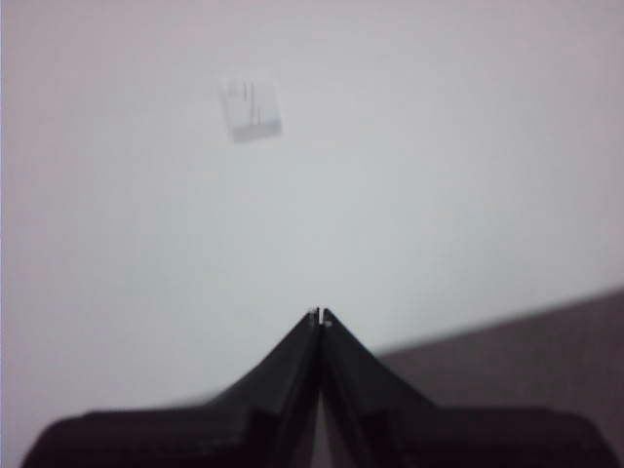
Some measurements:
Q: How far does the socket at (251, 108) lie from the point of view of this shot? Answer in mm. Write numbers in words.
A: seven hundred fifty millimetres
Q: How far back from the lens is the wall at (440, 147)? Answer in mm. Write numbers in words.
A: eight hundred twenty-seven millimetres
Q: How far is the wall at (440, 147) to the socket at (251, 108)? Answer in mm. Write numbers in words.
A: three hundred fifty-three millimetres
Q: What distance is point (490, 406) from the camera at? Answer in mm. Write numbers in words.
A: six hundred sixty-six millimetres
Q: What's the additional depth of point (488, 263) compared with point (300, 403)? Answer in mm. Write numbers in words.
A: seven hundred ninety-four millimetres
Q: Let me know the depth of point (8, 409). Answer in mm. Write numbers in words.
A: seven hundred fifty-nine millimetres
